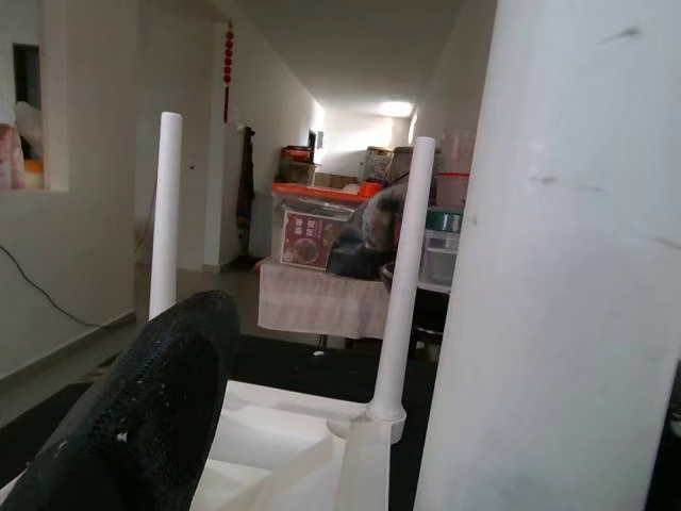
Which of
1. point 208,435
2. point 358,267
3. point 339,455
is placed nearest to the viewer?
point 208,435

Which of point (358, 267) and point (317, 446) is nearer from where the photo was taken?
point (317, 446)

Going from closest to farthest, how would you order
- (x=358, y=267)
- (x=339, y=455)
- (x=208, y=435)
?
1. (x=208, y=435)
2. (x=339, y=455)
3. (x=358, y=267)

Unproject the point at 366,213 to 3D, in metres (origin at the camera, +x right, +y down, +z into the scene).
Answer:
(0.086, -0.123, 1.416)

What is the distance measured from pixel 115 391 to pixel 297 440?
1.672ft

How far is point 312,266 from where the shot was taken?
1463mm

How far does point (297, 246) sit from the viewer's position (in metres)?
1.458

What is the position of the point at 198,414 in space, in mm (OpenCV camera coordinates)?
(-24, 28, 74)

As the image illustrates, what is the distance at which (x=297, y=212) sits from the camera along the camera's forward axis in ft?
4.713

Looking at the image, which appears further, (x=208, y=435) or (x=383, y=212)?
(x=383, y=212)

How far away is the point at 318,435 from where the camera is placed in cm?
53.5

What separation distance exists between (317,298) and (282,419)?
2.970 feet

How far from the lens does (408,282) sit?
512mm

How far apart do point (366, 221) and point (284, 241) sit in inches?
11.14

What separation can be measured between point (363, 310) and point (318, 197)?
402 millimetres

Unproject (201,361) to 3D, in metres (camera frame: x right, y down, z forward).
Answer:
(-0.024, 0.019, 0.076)

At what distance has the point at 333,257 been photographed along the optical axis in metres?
1.433

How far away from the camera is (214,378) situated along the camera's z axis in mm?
80

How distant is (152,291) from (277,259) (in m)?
0.927

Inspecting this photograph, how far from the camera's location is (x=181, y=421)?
69mm

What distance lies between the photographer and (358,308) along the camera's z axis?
1446 millimetres
